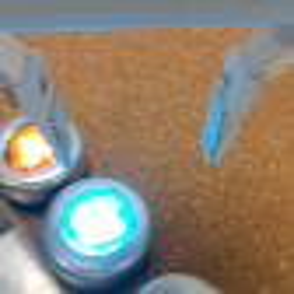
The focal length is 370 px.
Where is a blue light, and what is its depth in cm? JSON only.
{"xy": [96, 222], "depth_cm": 22.1}
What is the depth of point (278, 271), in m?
0.25
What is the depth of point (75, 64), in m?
0.36
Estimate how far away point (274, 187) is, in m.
0.29
